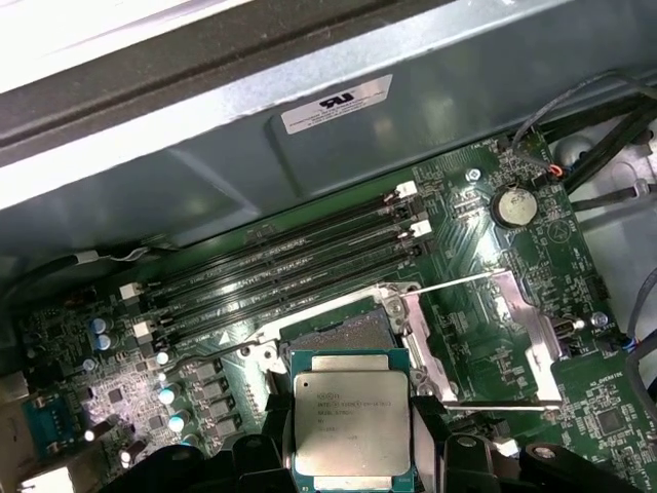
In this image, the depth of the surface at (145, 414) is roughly 22cm.
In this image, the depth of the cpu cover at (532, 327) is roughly 16cm.
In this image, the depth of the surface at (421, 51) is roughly 7cm.
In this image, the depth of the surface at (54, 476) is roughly 19cm.
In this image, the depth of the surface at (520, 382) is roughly 21cm.
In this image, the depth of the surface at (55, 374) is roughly 21cm.
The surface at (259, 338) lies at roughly 22cm from the camera.
